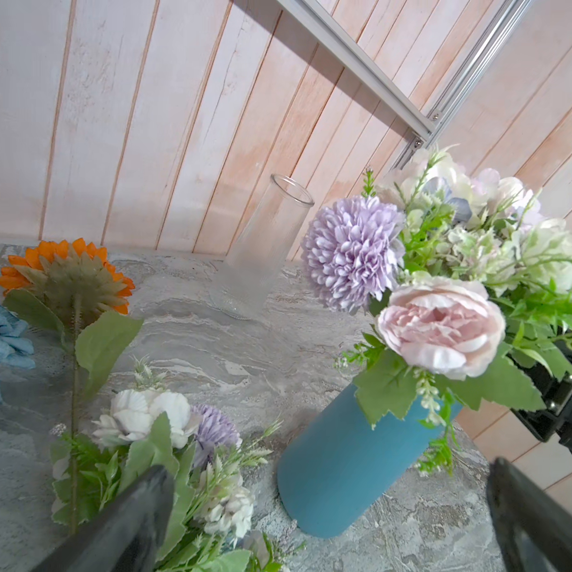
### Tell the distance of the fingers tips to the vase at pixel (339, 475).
Looks like 0.223 meters.

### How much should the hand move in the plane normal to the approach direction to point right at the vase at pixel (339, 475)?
The gripper should go 0.014 meters to the right and 0.180 meters down.

